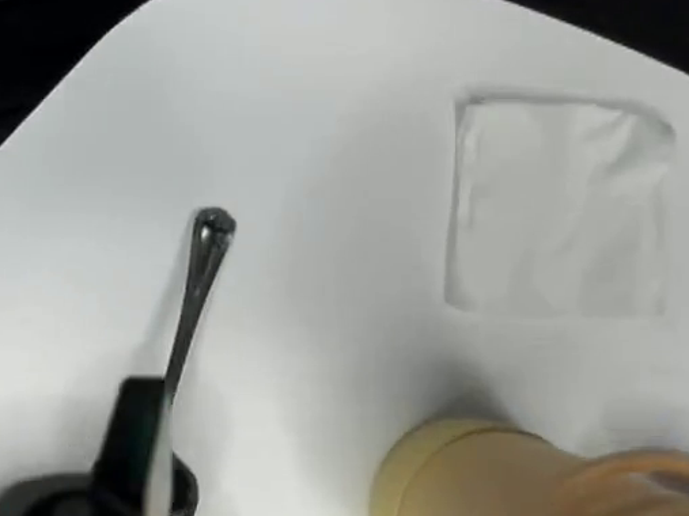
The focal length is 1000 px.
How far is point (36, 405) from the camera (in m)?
0.480
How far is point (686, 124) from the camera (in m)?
0.508
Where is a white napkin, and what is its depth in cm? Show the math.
Location: (560, 207)
Opposite edges: (553, 320), (566, 96)
Apparent span = √((566 − 553)² + (320 − 96)²) = 224 px
Real span ≈ 11.3 cm
Distance from the camera = focal length × real span / apparent span = 1000 × 11.3 / 224 = 50.4 cm
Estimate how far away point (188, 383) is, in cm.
48.6
